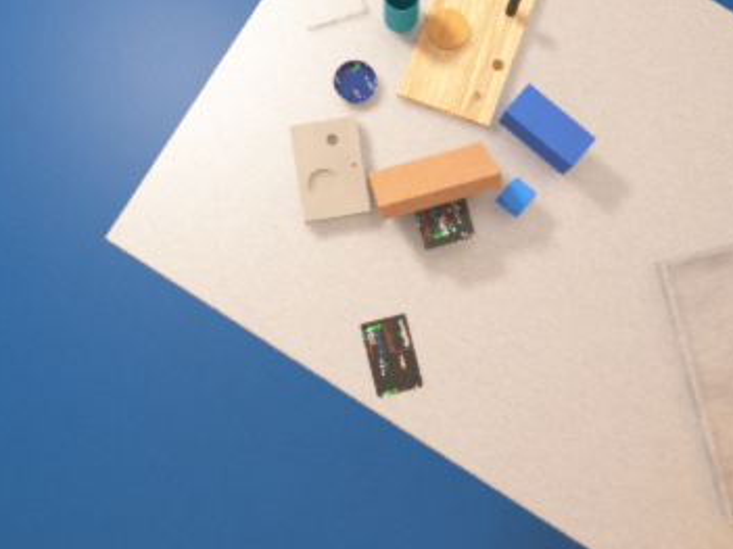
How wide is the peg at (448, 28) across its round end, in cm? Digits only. 4.6
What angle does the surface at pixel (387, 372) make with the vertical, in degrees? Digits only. 90
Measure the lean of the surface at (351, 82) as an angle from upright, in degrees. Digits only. 89
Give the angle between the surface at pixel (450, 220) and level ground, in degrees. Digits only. 0
